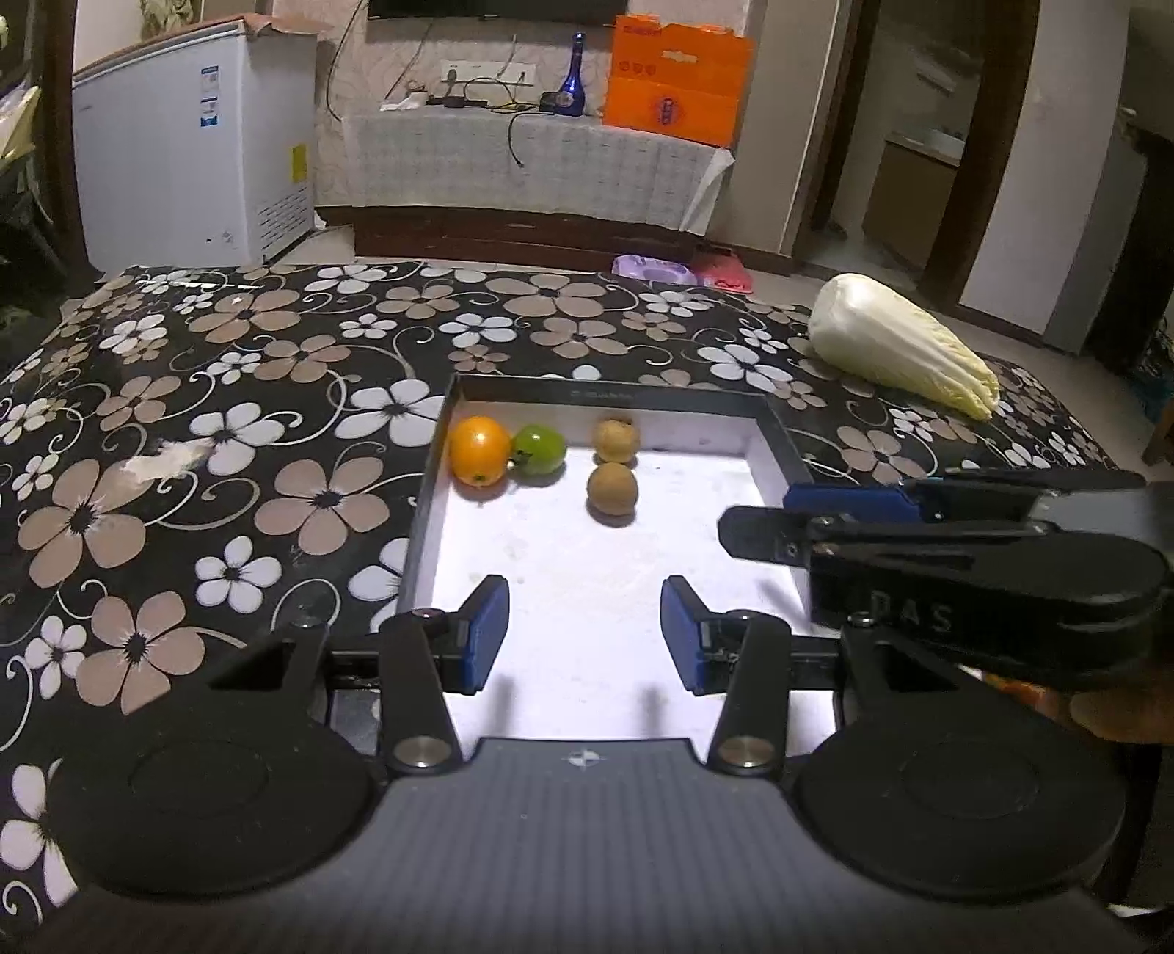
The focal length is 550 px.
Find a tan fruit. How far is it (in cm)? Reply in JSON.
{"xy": [615, 439], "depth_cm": 28.8}
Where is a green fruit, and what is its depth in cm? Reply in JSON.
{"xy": [540, 452], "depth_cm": 27.2}
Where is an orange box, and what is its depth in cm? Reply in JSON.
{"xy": [676, 81], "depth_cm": 135.3}
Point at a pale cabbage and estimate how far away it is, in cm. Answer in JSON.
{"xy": [903, 357], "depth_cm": 40.2}
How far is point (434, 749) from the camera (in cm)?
6.1
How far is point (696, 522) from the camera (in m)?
0.275
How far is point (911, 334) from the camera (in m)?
0.396
